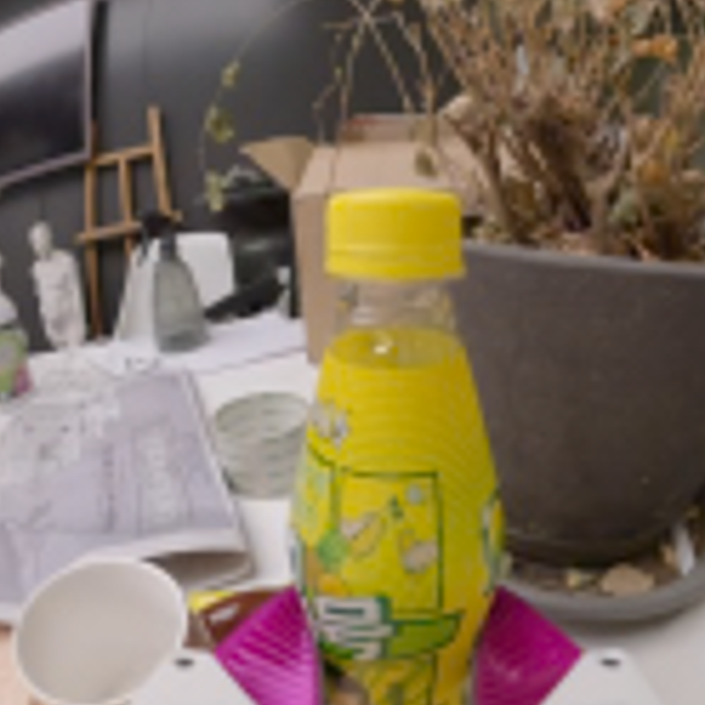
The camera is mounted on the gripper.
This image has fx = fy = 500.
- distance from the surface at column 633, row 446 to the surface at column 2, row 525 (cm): 48
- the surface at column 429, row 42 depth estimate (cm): 206
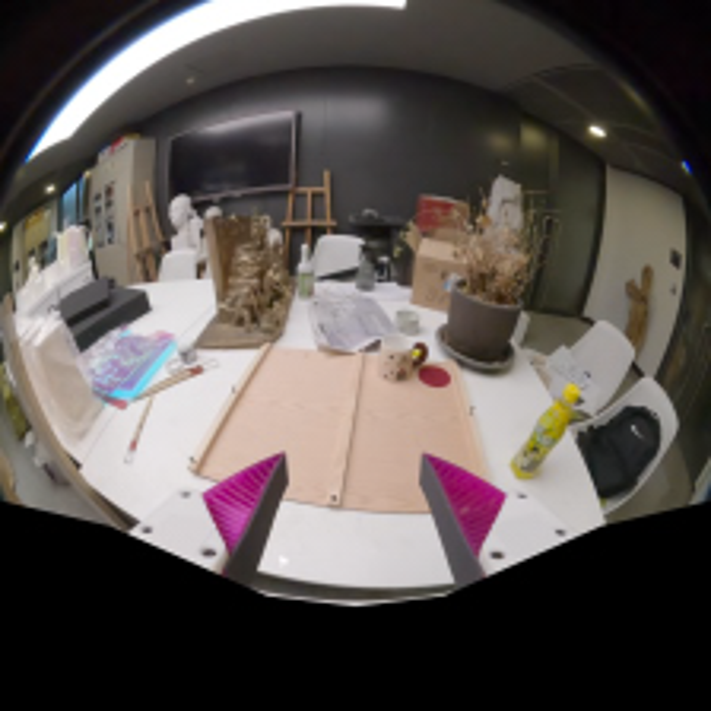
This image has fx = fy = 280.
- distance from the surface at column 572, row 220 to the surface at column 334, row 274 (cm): 323
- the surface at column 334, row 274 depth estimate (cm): 206
